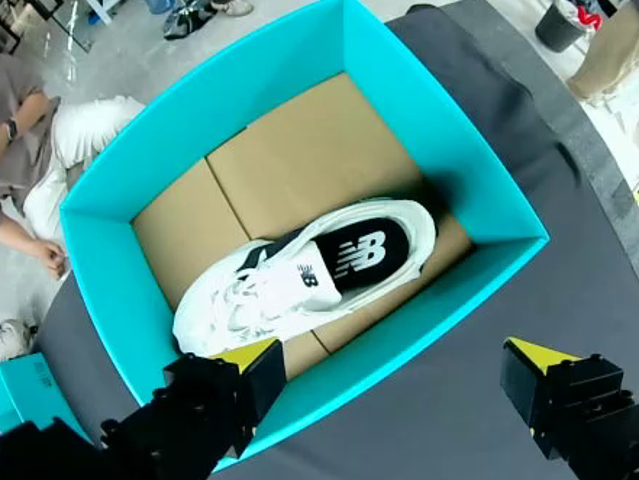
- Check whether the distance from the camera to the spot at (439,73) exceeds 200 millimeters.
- Yes
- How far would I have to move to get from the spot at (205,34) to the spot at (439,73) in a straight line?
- 1516 millimeters
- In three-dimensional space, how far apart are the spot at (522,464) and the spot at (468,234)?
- 377 millimeters
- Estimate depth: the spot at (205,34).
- 1288 millimeters
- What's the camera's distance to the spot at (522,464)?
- 291 millimeters
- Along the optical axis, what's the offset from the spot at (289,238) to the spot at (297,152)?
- 79 millimeters
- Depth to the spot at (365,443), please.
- 322 millimeters
